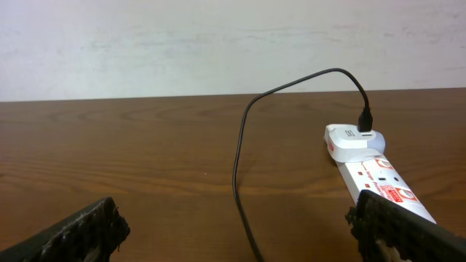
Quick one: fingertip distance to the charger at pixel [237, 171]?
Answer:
10.3 in
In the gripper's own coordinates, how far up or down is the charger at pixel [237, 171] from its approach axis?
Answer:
5.2 in down
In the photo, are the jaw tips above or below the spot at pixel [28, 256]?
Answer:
above
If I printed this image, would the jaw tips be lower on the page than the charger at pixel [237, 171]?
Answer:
yes
